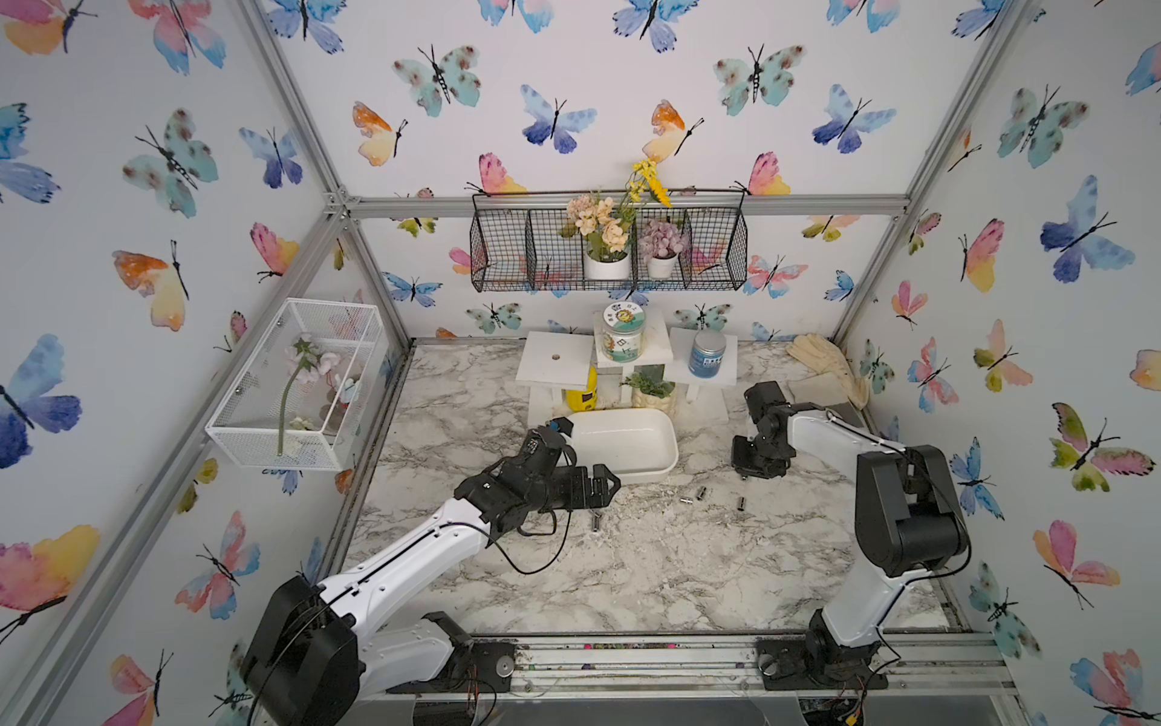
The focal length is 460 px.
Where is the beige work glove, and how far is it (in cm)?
(818, 351), 120.5 cm
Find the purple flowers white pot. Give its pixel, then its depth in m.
(660, 243), 0.912 m
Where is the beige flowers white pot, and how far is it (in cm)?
(606, 254), 94.3 cm
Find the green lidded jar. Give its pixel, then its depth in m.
(623, 322), 0.830 m
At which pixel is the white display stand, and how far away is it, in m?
(560, 371), 0.964 m
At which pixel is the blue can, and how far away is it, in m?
(708, 346), 0.899 m
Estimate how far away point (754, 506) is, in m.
0.94
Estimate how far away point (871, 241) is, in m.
1.04
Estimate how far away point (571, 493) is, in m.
0.71
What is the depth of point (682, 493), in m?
0.96
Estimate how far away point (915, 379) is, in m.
0.97
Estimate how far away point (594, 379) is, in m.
1.01
